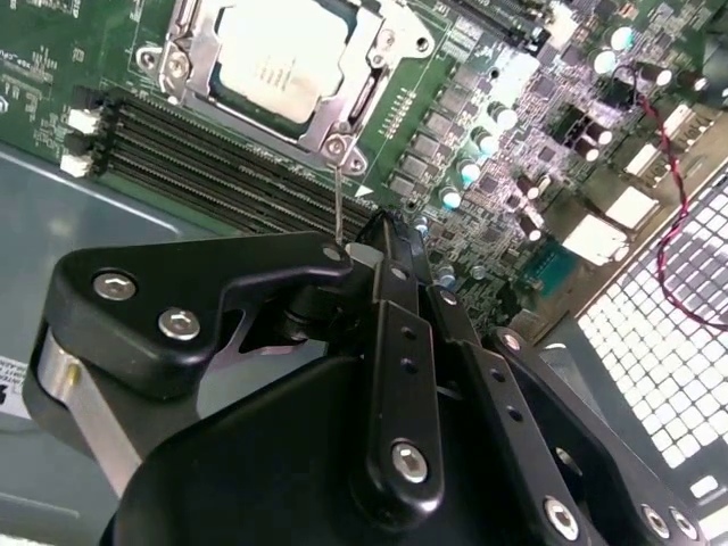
Query: Determine whether point (387, 308) or point (230, 180) is closer to the camera.
Options: point (387, 308) | point (230, 180)
Result: point (387, 308)
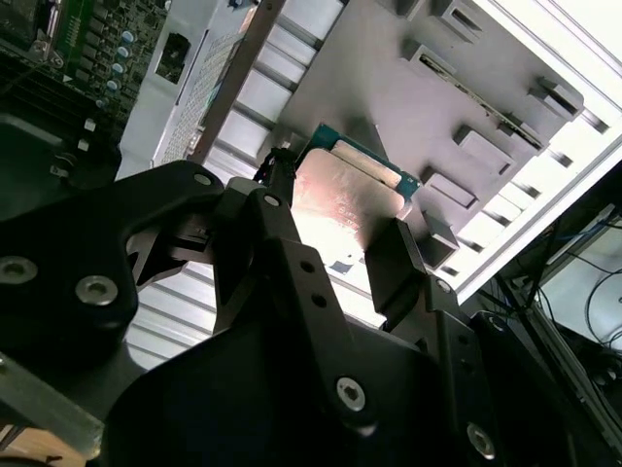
Query: Determine whether point (114, 68) or point (484, 410) is closer to the camera.
Options: point (114, 68) | point (484, 410)
Result: point (484, 410)
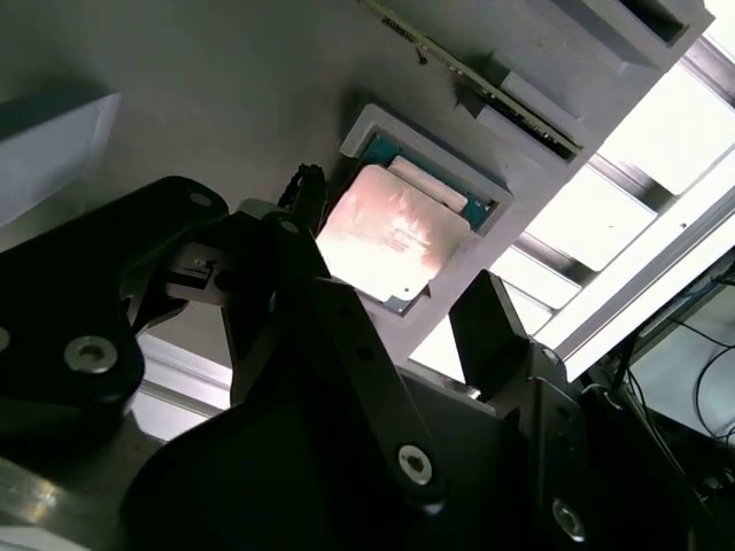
Query: Determine whether point (502, 235) or point (412, 486) is closer to the camera.
Options: point (502, 235) | point (412, 486)
Result: point (412, 486)
